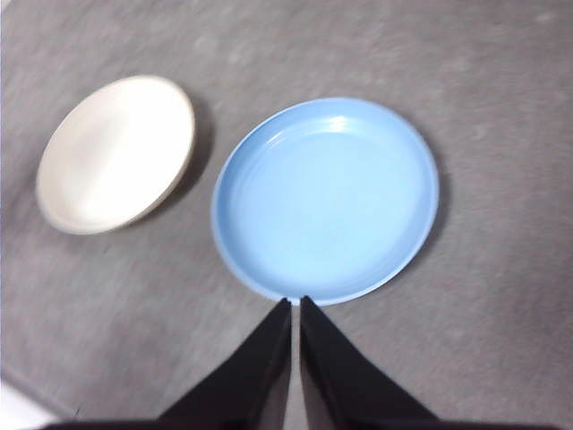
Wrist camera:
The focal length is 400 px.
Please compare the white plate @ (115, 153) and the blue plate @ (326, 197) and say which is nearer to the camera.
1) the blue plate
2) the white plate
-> 1) the blue plate
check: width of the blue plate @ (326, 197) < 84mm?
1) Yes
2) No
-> 2) No
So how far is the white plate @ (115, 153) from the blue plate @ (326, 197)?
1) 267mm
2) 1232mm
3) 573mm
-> 1) 267mm
